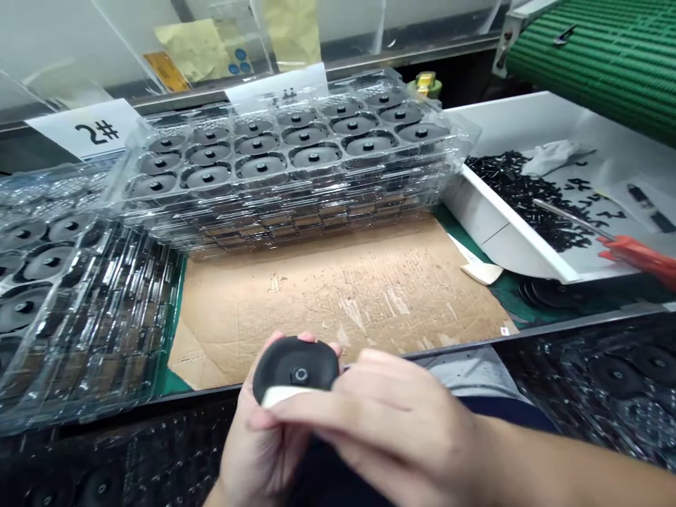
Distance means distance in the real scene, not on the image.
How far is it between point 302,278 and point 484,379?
1.074 ft

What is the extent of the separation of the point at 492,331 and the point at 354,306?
0.650 feet

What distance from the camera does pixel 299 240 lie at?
1.370ft

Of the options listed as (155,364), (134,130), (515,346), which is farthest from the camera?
(515,346)

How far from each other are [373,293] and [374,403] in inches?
10.07

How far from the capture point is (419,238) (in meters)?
0.414

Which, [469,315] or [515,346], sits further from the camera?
[515,346]

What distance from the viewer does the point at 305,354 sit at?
0.547ft

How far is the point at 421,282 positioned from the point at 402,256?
66mm

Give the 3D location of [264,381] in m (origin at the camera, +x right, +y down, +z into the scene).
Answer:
(-0.050, 0.114, 0.143)

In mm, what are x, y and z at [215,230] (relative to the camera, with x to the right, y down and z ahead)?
(-199, -50, 342)

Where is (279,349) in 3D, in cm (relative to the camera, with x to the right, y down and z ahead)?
(-4.4, 9.5, 16.1)

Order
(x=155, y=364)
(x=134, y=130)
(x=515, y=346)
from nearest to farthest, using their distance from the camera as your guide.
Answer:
(x=155, y=364) < (x=134, y=130) < (x=515, y=346)

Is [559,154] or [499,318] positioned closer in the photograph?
[499,318]

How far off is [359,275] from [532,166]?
1.571ft

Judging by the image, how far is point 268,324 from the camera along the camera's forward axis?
340 millimetres

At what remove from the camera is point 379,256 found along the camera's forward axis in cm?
39.6

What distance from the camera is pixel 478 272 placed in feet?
1.181

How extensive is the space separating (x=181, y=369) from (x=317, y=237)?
34.0cm

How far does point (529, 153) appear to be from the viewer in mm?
510

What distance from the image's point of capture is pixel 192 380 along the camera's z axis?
28.9cm

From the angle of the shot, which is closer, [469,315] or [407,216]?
[469,315]

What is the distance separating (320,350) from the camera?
17.4 centimetres
